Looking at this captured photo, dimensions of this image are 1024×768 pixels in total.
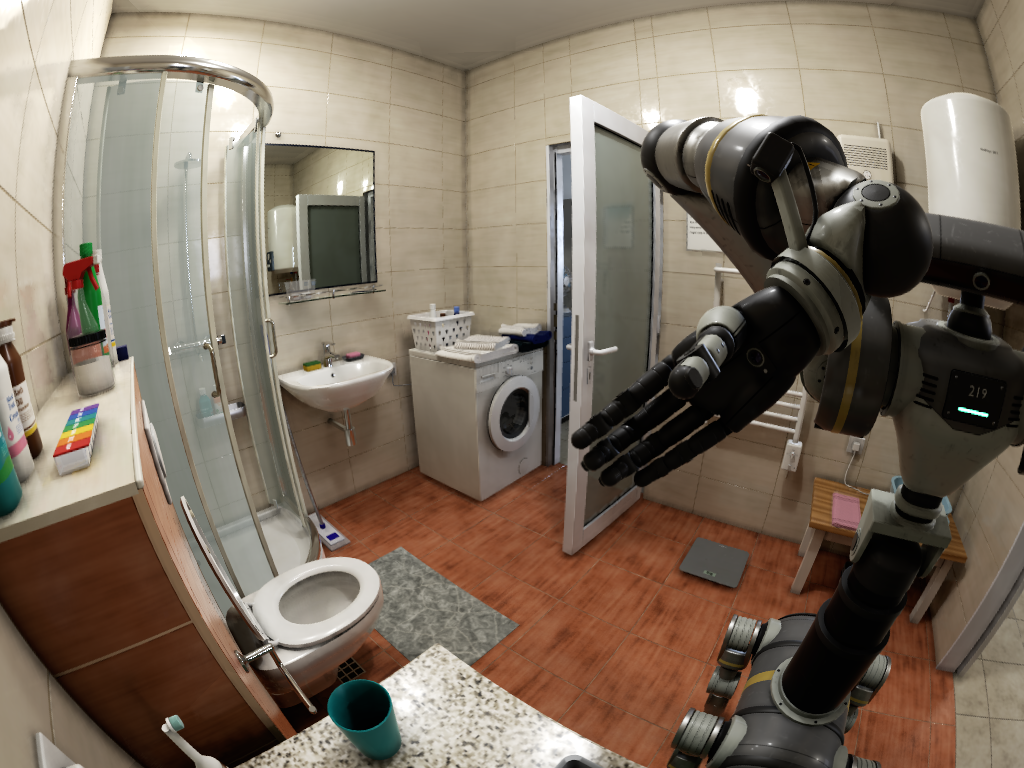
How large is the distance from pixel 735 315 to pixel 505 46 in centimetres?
282.6

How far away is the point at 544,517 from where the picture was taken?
2261 millimetres

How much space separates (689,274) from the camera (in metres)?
1.931

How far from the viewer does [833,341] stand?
7.02 inches

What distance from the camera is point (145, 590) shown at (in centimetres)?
26.5

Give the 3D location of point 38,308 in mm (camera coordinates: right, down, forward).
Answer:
(-972, -155, 462)

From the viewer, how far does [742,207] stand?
0.247 metres

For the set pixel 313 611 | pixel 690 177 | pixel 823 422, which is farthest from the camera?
pixel 313 611

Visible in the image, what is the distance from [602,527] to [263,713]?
1924 millimetres

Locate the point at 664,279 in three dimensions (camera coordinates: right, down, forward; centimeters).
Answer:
(77.8, -53.3, 202.3)

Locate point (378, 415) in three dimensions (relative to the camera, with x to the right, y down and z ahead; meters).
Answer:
(-0.826, 0.195, 2.528)

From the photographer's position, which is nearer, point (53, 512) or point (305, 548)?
point (53, 512)

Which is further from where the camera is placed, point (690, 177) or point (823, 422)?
point (823, 422)

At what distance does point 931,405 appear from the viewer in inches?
12.80

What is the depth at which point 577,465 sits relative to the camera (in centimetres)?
177.0

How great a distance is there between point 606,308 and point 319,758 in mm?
1715

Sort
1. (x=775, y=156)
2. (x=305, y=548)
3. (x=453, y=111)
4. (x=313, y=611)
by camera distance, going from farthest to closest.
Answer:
1. (x=453, y=111)
2. (x=305, y=548)
3. (x=313, y=611)
4. (x=775, y=156)

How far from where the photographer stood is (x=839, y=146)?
0.213 metres

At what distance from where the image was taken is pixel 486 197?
8.607 feet

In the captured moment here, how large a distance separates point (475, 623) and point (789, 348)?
5.499 feet

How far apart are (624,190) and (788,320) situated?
1737mm

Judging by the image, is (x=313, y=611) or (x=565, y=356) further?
(x=565, y=356)

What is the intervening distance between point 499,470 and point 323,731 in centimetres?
211.7
